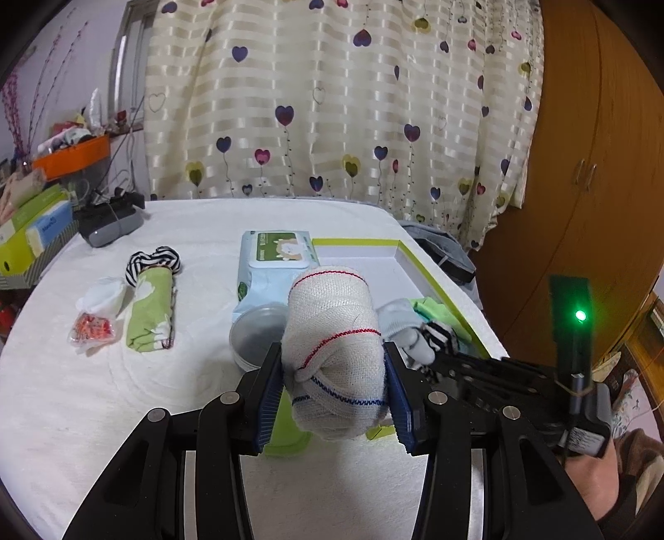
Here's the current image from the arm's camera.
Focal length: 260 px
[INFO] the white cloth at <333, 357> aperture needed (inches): 1.6
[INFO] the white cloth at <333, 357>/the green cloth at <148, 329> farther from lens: green cloth
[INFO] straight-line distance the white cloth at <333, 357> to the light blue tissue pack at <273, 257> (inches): 7.3
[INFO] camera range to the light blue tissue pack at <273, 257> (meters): 0.258
